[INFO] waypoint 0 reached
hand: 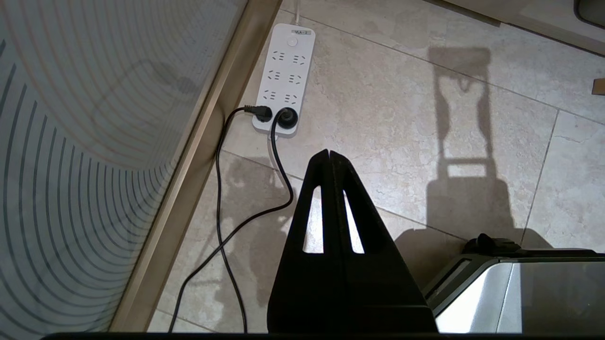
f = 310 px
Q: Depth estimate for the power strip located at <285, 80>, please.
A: 603 millimeters
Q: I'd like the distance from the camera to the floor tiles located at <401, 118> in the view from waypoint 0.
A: 630 millimeters
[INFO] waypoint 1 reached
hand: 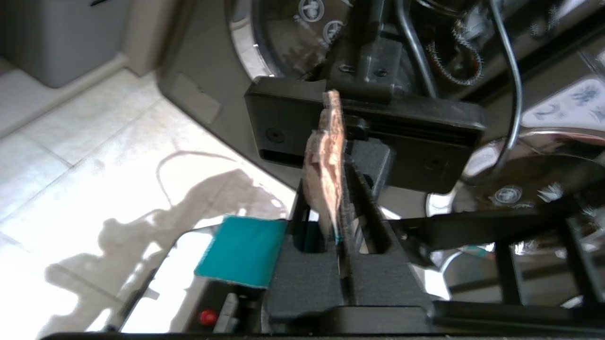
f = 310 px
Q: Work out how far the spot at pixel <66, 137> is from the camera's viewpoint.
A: 815 millimeters
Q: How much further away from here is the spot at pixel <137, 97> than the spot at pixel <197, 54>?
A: 159 millimeters
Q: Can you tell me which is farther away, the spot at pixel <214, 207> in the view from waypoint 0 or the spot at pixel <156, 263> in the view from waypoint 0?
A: the spot at pixel <214, 207> in the view from waypoint 0
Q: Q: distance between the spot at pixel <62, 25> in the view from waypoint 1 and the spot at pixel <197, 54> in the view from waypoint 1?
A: 297 millimeters
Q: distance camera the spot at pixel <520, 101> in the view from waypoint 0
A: 637 millimeters
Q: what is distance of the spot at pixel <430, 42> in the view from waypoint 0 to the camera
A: 648 millimeters
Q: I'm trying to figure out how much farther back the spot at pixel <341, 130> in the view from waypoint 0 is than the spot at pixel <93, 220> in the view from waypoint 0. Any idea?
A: 275 millimeters
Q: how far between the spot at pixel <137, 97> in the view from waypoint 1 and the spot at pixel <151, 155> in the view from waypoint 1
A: 221 millimeters
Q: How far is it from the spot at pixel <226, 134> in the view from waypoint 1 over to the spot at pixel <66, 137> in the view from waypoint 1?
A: 429 millimeters
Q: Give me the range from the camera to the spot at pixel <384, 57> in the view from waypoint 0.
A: 644 millimeters
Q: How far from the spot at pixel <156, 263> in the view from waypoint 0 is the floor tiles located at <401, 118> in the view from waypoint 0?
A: 533 millimeters
